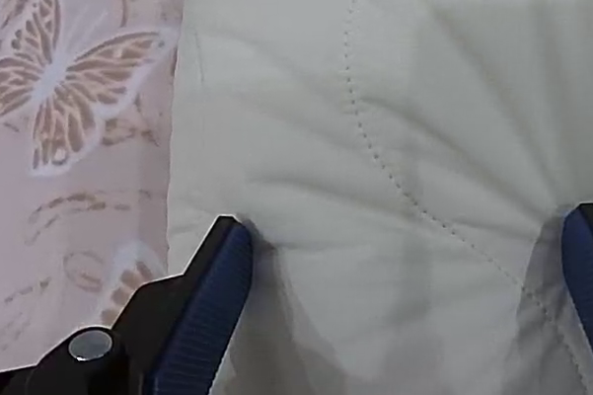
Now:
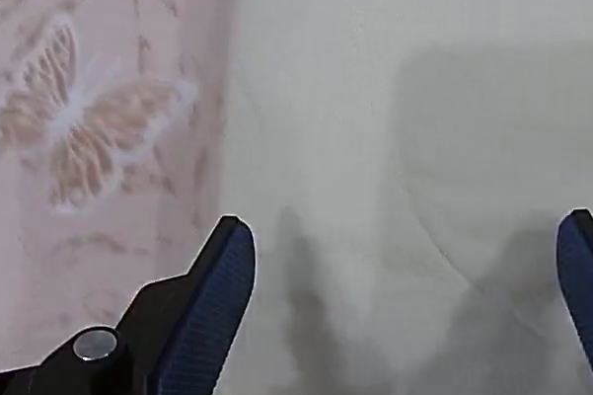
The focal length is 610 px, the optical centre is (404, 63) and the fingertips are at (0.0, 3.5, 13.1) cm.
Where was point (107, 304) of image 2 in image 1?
[88, 268]
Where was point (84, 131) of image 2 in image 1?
[67, 89]
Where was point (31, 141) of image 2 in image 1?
[16, 105]
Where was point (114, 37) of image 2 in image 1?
out of view
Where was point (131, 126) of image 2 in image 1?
[113, 79]
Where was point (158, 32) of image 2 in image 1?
out of view
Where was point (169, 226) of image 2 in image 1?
[149, 178]
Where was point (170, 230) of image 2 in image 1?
[150, 182]
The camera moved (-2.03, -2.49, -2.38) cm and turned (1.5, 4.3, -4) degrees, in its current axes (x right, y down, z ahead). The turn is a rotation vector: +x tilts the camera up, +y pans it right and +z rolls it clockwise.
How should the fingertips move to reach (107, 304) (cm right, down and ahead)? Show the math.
Same point in image 1: (88, 268)
Lens distortion: significant, but it mostly cancels in the depth
Without the rotation = (88, 268) rotated by (-1.5, -4.3, 4) degrees = (9, 270)
Disparity in x = 9 − 107 = -98 px
Pixels from centre = 9 − 404 = -395 px
Depth = (focal length × move right − pixels from centre × move ahead) / disparity = (610 × (-2.03) − (-395) × (-2.38)) / (-98) = (-1238.3 − 940.1) / (-98) = -2178.4 / (-98) = 22.2 cm
Right of the camera ≈ -12.6 cm
Down from the camera ≈ 10.2 cm
From the fingertips = (right, down, depth) − fingertips = (-12.6, 10.2, 22.2) − (0.0, 3.5, 13.1) = (-12.6, 6.7, 9.1) cm
Between the fingers? no
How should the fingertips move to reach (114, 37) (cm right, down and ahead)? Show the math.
Same point in image 1: out of view, so can't triangulate
Depth by eye ≈ 28.4 cm
Right of the camera ≈ -14.6 cm
Down from the camera ≈ -1.3 cm
From the fingertips = (right, down, depth) − fingertips = (-14.6, -1.3, 28.4) − (0.0, 3.5, 13.1) = (-14.6, -4.8, 15.3) cm
Between the fingers? no
